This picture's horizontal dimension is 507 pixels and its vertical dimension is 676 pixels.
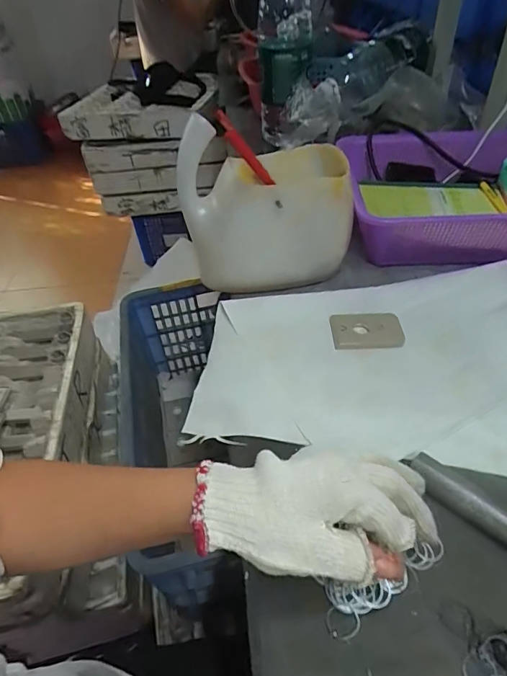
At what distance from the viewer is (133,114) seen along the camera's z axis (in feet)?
4.492

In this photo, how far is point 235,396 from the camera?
1.413 ft

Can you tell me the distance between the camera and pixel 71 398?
632 mm

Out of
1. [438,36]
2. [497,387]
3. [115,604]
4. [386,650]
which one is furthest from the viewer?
[438,36]

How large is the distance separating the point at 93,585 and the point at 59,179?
244.0cm

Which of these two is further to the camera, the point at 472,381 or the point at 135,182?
the point at 135,182

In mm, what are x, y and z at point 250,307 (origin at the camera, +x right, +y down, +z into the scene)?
(-3, -37, 513)

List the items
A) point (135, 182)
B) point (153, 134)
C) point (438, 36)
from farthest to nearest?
point (135, 182) → point (153, 134) → point (438, 36)

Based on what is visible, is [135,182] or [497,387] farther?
[135,182]

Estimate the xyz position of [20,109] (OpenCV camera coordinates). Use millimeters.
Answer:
(-1264, -1241, 2309)

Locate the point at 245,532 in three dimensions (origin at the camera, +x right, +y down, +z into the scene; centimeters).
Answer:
(-0.5, 11.6, 25.4)

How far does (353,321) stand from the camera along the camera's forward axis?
495 millimetres

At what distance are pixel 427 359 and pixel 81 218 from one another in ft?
6.759

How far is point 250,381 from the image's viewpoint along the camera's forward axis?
43.7 cm

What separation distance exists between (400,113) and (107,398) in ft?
2.540

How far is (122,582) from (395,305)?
51.8 centimetres

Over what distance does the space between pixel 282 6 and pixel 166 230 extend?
3.316 ft

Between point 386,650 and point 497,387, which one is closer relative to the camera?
point 386,650

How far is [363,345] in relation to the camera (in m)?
0.473

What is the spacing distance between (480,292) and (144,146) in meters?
1.286

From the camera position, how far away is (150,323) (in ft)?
2.670

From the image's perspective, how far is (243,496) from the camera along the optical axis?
26.3 centimetres

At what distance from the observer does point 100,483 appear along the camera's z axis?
295 millimetres
